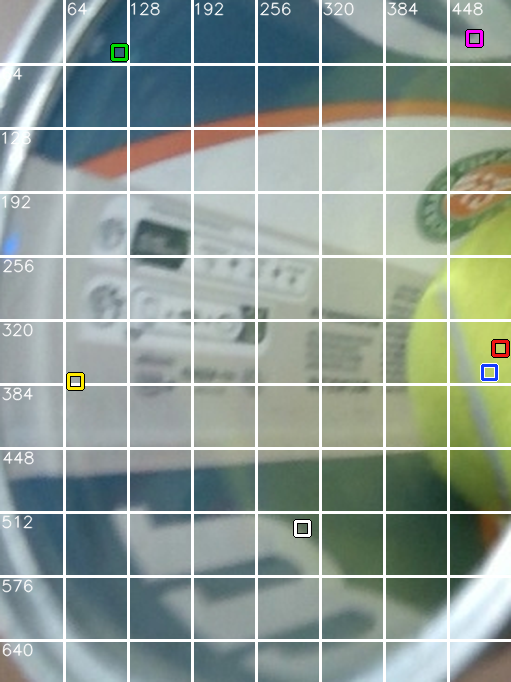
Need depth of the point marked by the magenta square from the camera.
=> 13.6 centimeters
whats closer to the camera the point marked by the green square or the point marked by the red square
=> the point marked by the green square
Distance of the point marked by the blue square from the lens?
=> 18.4 centimeters
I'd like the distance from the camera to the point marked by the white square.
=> 15.8 centimeters
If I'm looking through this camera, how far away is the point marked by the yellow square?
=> 14.9 centimeters
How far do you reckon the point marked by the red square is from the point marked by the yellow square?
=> 10.5 centimeters
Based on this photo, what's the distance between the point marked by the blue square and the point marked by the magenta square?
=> 8.5 centimeters
